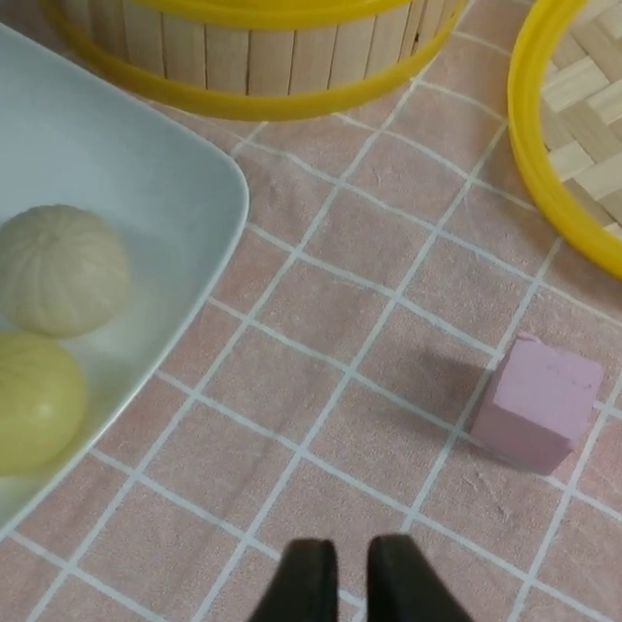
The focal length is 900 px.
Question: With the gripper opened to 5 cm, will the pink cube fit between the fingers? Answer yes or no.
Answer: yes

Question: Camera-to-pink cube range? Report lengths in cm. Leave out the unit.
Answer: 31.9

